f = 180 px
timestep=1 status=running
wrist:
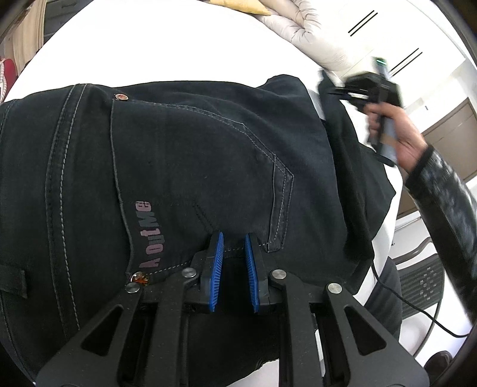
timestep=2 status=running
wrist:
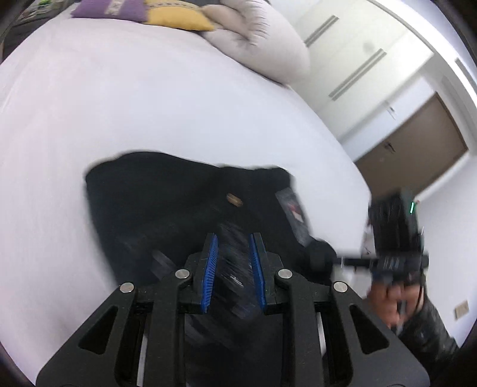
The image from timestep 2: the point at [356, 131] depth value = 1.780m.
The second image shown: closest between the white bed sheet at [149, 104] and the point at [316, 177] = The white bed sheet at [149, 104].
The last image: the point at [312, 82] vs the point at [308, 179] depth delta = 1.326m.
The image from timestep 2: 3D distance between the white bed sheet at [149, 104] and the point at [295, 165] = 0.351m.
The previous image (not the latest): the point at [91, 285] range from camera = 0.066m.
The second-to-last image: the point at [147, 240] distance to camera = 0.092m.
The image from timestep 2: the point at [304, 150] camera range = 0.541m.
